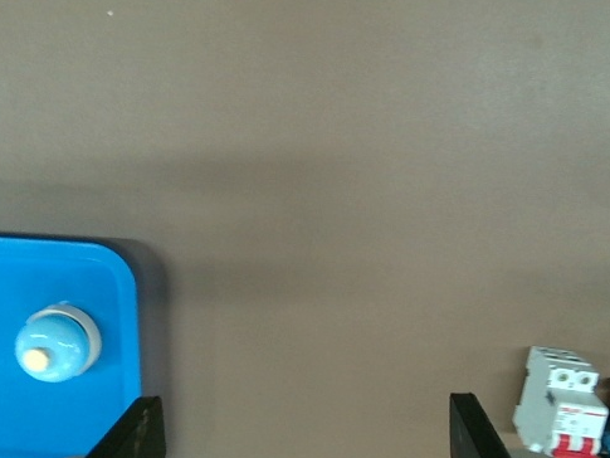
Give me the depth of the spot at pixel (438, 368). Answer in centimetres. No need to be exact.
41cm from the camera.
Give the depth of the white circuit breaker at (562, 419) relative to the camera. Answer in centimetres. No need to be exact.
34cm or so.
Camera-to-spot at pixel (84, 122) range (centimetres)? No need to be exact.
Maybe 41cm.
How far from the spot at pixel (438, 368) is the white circuit breaker at (562, 419) (centimetres)? No need to be exact.
It's about 10cm.
how far between the spot at pixel (92, 73) and the spot at pixel (224, 321)
Answer in centimetres. No need to be exact.
roughly 23cm
